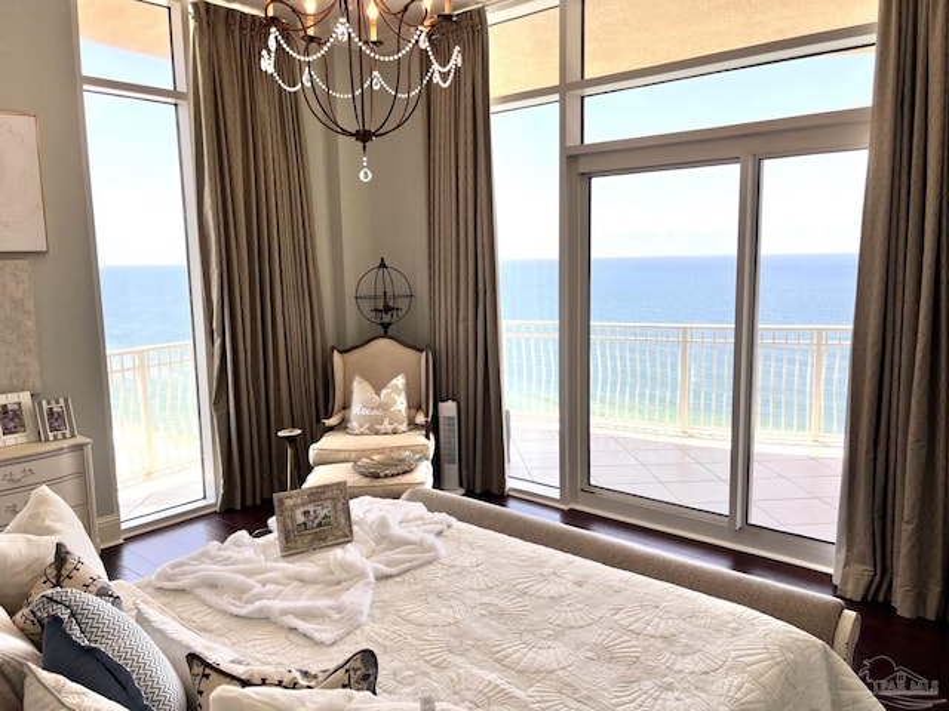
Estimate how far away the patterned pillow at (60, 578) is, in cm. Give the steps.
Edge pixels: (94, 569), (31, 642)
Actual span ≈ 22.6 cm
Apparent span = √((94 − 31)² + (642 − 569)²) = 96 px
Focal length ≈ 700 px
Depth = focal length × actual span ÷ apparent span = 700 × 22.6 ÷ 96 = 164.8 cm
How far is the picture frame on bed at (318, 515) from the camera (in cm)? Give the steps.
Edge pixels: (276, 526), (350, 512)
Actual span ≈ 25.7 cm
Apparent span = √((350 − 276)² + (526 − 512)²) = 75 px
Depth = focal length × actual span ÷ apparent span = 700 × 25.7 ÷ 75 = 239.9 cm
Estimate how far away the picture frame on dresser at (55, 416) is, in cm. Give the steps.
Edge pixels: (52, 398), (59, 440)
Actual span ≈ 22.1 cm
Apparent span = √((59 − 52)² + (440 − 398)²) = 43 px
Depth = focal length × actual span ÷ apparent span = 700 × 22.1 ÷ 43 = 359.8 cm
